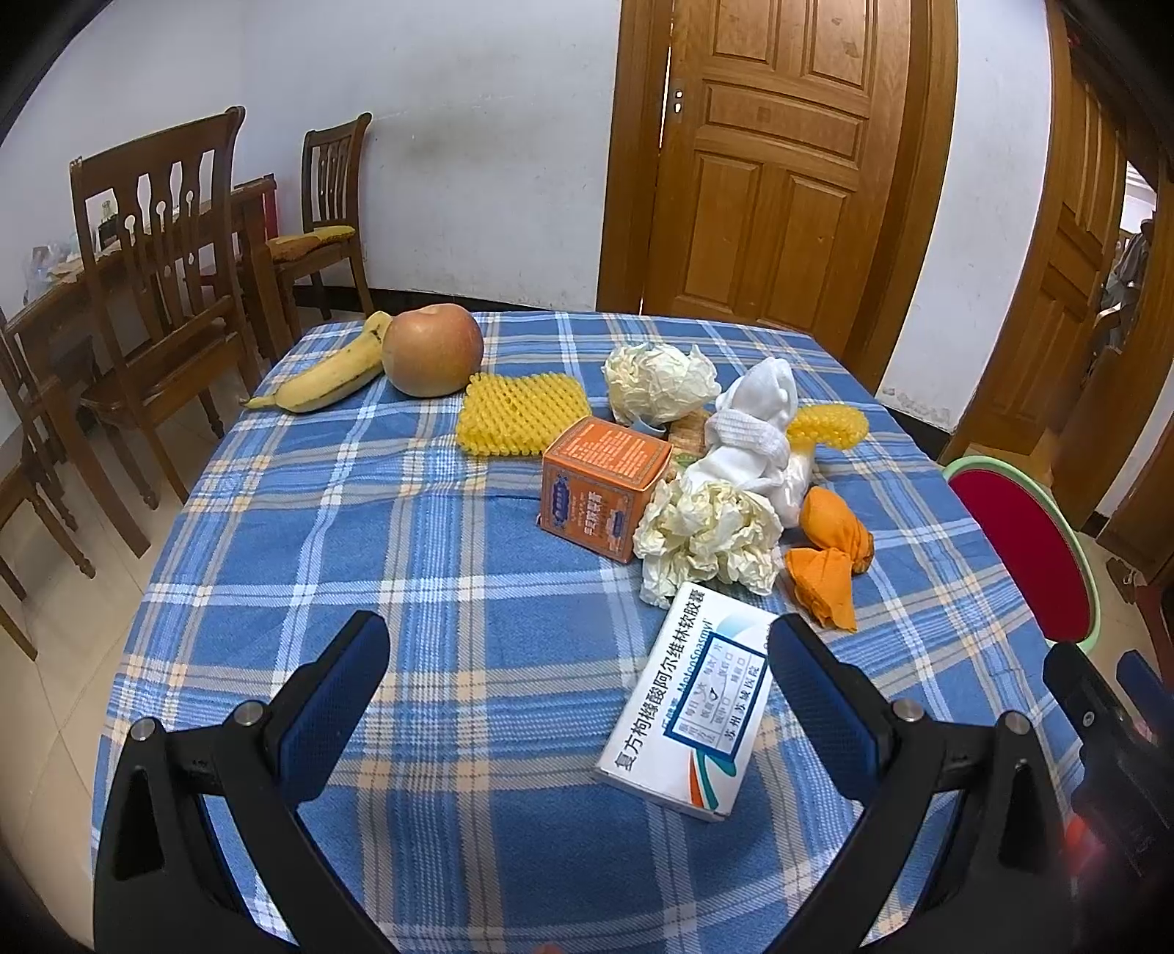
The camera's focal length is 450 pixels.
In image terms, the vertical direction the crumpled paper ball must move to reach the banana is up.
In this photo, the way the apple must go, left or right, to reach the white medicine box at x=687, y=704 is right.
The vertical direction in the picture that takes the apple to the crumpled paper ball is down.
the apple is the destination; in depth from the camera, the crumpled paper ball goes farther
Horizontal move in the image needed to bring the orange carton at x=606, y=487 to the banana: left.
Looking at the image, the white medicine box at x=687, y=704 is positioned relative to the banana in this vertical direction: down.
Moving the crumpled paper ball over to the banana requires a horizontal shift in the frame to the left.
